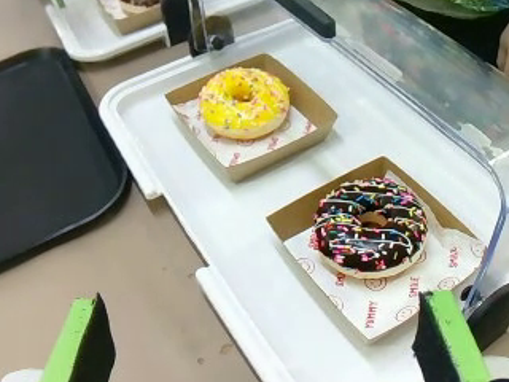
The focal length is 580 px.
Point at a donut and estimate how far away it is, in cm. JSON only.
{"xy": [371, 223], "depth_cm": 45.8}
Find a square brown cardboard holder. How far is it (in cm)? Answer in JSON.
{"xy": [304, 97], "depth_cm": 61.0}
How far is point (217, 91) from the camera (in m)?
0.599
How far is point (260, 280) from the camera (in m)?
0.466
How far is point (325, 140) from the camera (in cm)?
58.8
